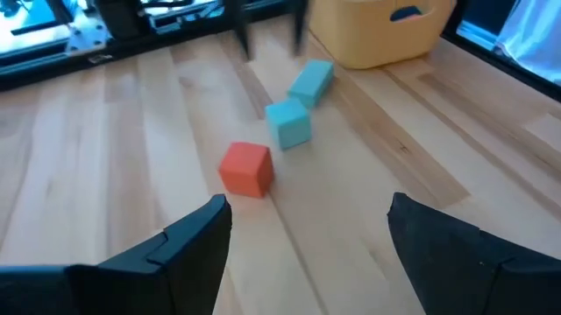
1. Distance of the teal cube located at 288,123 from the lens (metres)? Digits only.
0.234
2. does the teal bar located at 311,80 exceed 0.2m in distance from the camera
yes
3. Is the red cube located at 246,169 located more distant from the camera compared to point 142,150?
no
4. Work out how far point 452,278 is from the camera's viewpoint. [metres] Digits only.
0.071
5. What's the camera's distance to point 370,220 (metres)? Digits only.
0.199
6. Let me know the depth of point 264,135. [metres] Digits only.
0.267
